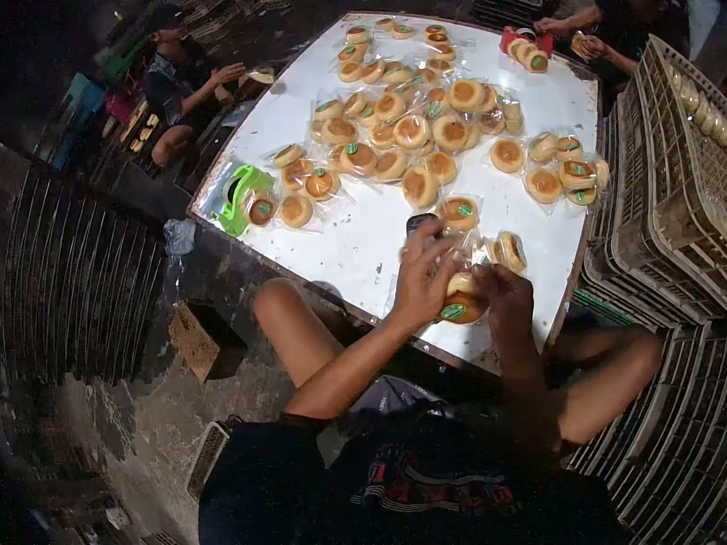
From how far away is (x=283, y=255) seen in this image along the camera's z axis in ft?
2.320

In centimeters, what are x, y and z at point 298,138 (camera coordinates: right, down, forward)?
(-19.9, -39.8, 74.9)

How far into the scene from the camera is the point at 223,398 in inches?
36.48

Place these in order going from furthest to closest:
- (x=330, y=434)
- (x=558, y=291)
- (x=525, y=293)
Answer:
(x=558, y=291) > (x=330, y=434) > (x=525, y=293)

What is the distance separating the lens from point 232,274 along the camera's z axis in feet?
3.373

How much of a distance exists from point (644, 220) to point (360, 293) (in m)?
0.612

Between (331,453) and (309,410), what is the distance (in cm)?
15.2

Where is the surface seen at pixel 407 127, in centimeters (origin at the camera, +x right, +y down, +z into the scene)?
(9.9, -35.0, 60.4)

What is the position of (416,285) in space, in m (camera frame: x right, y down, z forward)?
(0.067, 0.017, 0.352)

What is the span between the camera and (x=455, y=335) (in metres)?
0.567

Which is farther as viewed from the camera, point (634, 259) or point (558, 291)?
point (558, 291)

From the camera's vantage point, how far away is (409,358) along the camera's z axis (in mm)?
557

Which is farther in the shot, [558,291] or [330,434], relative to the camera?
[558,291]

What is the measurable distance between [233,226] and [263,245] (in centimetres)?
11.3

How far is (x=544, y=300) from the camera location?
524 mm

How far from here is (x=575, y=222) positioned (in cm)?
51.8

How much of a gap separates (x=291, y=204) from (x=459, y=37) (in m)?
0.831

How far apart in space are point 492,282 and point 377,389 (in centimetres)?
26.1

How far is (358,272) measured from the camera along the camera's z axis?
2.164 ft

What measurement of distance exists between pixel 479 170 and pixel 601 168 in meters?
0.319

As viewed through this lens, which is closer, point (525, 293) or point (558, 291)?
point (525, 293)

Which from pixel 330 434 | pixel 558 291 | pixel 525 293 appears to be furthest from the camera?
pixel 558 291

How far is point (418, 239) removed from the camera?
1.220ft
